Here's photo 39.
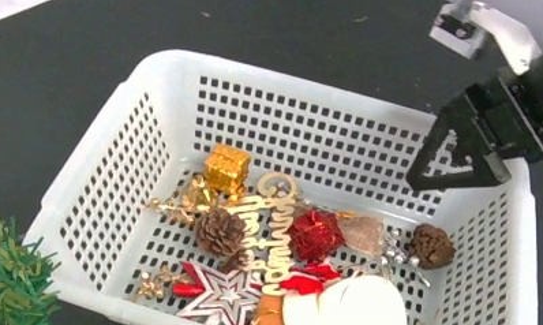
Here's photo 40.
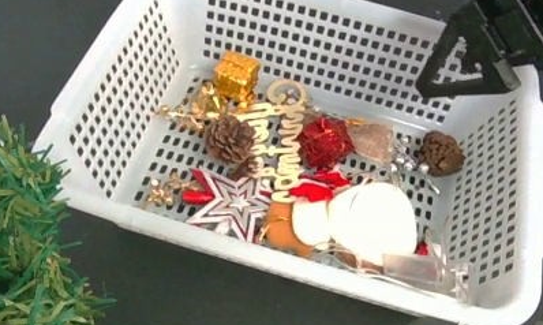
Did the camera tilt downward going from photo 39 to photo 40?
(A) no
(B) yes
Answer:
(B)
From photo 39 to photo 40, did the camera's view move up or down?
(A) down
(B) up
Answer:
(A)
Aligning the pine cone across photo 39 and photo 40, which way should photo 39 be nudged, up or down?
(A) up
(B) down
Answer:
(A)
